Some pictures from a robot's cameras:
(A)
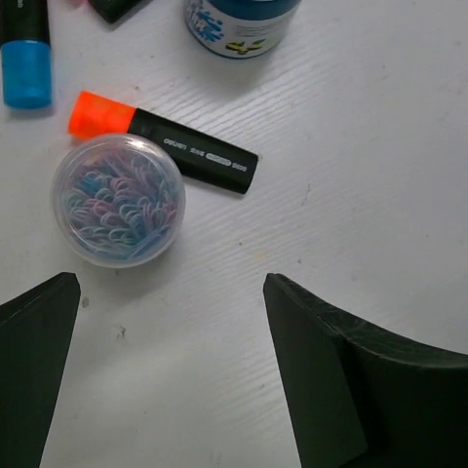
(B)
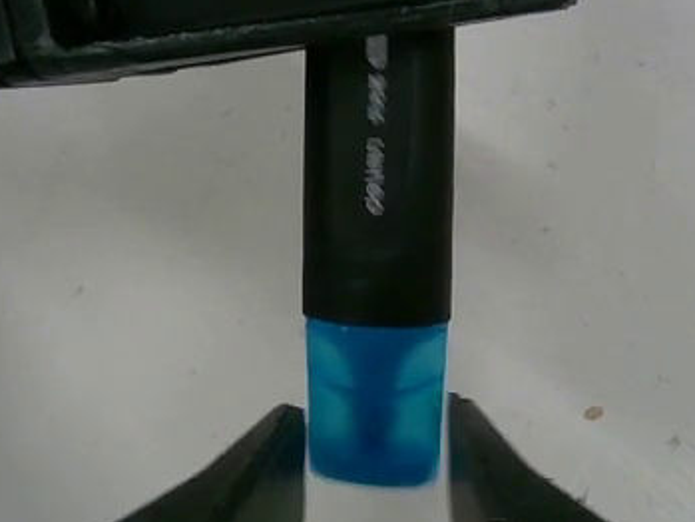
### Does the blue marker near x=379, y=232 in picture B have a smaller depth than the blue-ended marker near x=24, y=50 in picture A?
yes

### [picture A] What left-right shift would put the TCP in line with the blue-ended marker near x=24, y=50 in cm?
8.0 cm to the left

